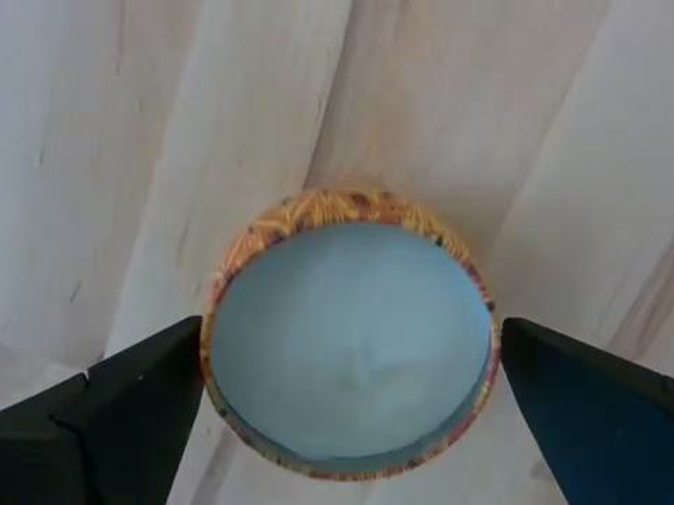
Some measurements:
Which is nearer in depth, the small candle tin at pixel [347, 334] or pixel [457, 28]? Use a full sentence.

Comparing how far the small candle tin at pixel [347, 334] and pixel [457, 28] are from the camera, the nearer is the small candle tin at pixel [347, 334].

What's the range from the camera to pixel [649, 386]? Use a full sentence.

The distance between the lens and pixel [649, 386] is 7 centimetres.

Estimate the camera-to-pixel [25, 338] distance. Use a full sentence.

Seen from the camera, pixel [25, 338] lies at a depth of 13 centimetres.

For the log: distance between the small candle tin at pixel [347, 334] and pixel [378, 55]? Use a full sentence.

A string stretched from the small candle tin at pixel [347, 334] to pixel [378, 55] would measure 7 centimetres.

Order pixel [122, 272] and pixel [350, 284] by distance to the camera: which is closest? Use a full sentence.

Of pixel [122, 272] and pixel [350, 284], nearest the camera position is pixel [350, 284].

